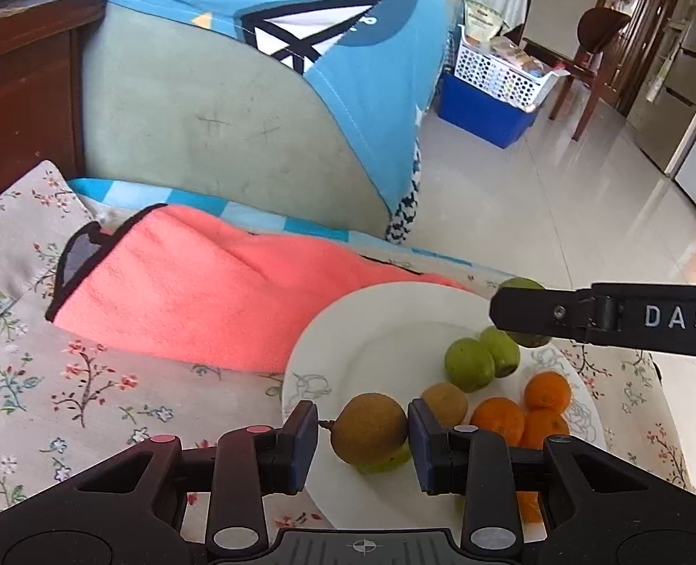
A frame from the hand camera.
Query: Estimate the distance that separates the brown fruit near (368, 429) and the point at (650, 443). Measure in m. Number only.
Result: 0.274
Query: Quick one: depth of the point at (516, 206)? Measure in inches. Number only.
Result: 50.2
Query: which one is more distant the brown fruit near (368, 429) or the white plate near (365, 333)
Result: white plate
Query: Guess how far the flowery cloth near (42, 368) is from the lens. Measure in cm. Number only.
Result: 21.2
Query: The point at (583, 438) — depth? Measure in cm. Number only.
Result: 24.3
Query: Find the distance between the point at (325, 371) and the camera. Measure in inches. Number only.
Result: 9.5
